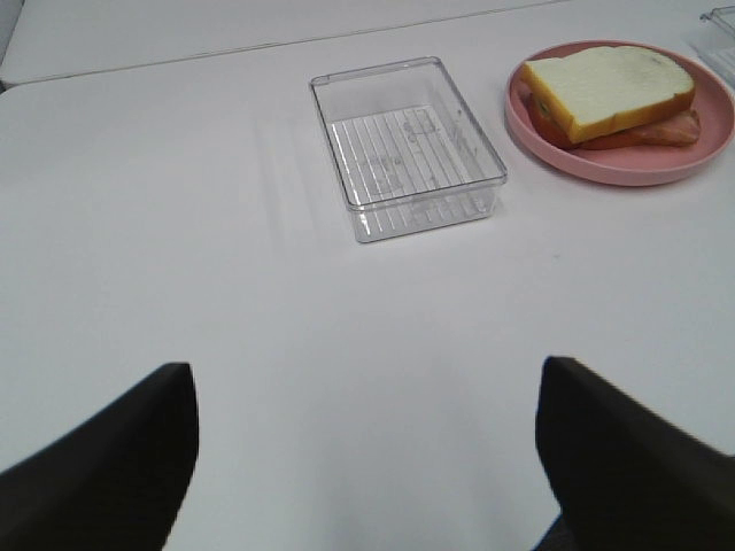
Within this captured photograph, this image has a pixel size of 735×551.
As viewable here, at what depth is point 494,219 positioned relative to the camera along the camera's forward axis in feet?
1.605

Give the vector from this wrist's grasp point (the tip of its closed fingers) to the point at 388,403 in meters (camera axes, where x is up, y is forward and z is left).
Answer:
(-0.071, 0.259, -0.016)

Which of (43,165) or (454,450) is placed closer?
(454,450)

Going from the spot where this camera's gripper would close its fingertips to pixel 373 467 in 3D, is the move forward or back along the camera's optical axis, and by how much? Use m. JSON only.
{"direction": "forward", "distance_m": 0.232}

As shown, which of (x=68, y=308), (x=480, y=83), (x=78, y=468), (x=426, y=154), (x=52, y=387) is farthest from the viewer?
(x=480, y=83)

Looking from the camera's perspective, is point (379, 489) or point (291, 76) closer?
point (379, 489)

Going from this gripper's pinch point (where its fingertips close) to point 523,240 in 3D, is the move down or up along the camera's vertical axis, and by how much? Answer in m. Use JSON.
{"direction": "up", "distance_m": 0.040}

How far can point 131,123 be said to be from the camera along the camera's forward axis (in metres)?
0.595

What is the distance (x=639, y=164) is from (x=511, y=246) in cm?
15.8

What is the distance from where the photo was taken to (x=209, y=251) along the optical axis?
0.474 m

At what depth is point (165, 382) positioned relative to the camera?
105 millimetres

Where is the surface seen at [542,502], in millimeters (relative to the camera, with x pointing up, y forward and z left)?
(-148, 335, -104)

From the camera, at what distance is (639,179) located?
0.492 metres

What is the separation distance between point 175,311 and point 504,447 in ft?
0.845

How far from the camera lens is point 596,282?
0.441m

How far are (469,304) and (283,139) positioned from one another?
0.263 m

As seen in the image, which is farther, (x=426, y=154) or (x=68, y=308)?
(x=426, y=154)

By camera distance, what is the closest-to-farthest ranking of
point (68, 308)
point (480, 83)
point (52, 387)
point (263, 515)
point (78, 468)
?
point (78, 468)
point (263, 515)
point (52, 387)
point (68, 308)
point (480, 83)

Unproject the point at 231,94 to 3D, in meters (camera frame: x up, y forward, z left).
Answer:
(0.171, 0.623, 0.147)

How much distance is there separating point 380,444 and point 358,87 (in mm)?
357

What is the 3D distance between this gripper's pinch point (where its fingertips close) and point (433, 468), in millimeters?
255

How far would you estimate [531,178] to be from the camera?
0.522m

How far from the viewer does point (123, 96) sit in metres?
0.627

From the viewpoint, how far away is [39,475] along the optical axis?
7.6 centimetres

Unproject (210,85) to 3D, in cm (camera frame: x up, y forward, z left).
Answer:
(18.4, 63.6, 17.3)

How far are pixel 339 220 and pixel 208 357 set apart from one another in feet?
0.529

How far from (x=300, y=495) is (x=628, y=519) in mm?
290
